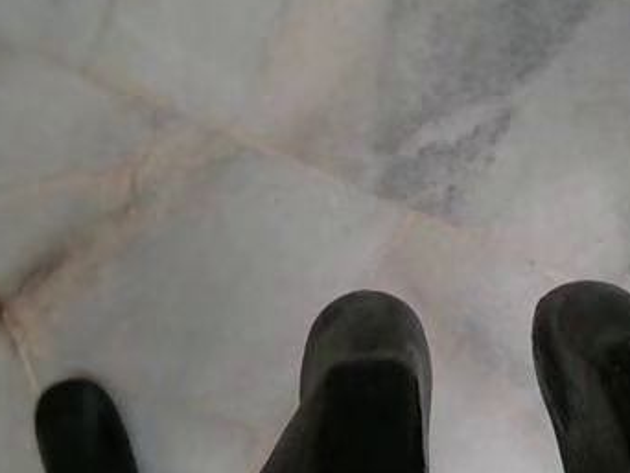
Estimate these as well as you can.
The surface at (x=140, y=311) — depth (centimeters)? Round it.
About 66 centimetres

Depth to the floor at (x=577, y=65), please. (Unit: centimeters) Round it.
About 65 centimetres

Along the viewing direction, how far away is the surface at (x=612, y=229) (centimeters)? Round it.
About 63 centimetres

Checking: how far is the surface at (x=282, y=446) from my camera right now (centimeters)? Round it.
About 7 centimetres

